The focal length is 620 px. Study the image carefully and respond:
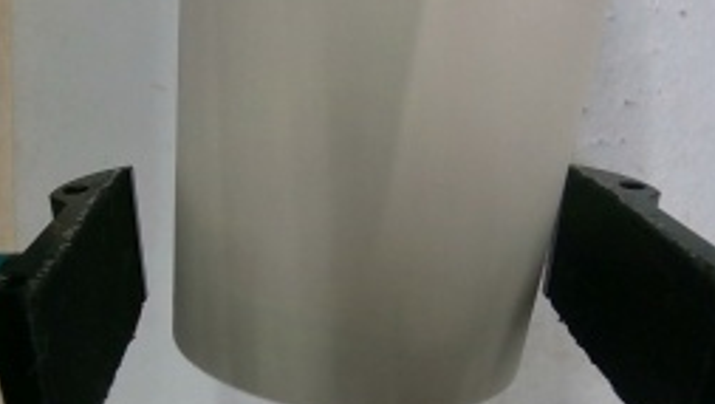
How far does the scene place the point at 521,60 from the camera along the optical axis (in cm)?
8.2

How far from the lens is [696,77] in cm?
21.6

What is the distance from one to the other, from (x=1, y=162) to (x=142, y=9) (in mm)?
65

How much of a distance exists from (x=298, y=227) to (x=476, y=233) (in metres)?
0.024

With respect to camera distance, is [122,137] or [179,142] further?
[122,137]

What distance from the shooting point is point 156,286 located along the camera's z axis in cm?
18.4

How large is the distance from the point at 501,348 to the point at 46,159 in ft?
0.497

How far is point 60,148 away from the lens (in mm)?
183

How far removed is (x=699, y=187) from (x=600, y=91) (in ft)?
0.148

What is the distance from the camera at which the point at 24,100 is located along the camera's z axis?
183 mm

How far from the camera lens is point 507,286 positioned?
0.301ft

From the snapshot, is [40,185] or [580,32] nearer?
[580,32]

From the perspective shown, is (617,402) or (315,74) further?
(617,402)

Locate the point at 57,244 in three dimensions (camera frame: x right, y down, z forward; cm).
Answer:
(-4.0, 0.6, 7.7)

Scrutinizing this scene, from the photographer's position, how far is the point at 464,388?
0.091 metres

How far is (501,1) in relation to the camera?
78 millimetres

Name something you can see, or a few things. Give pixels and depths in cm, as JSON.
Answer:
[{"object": "cup", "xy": [377, 114], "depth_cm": 7.8}]

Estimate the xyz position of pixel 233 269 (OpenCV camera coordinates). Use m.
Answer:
(-0.018, 0.010, 0.085)
